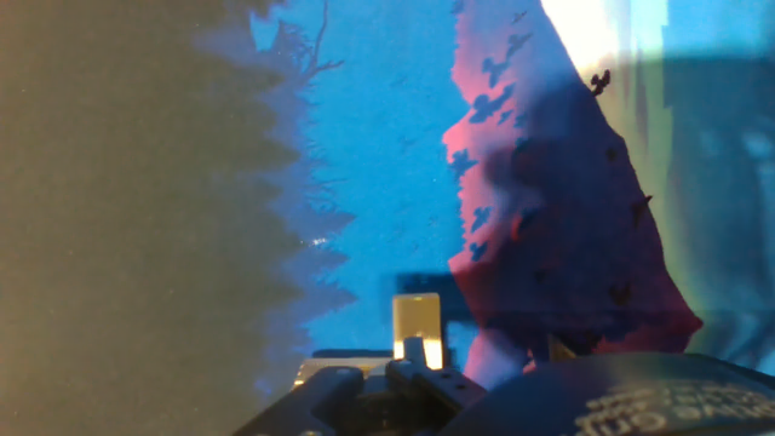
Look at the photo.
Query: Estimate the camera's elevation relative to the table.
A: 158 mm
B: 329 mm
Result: B
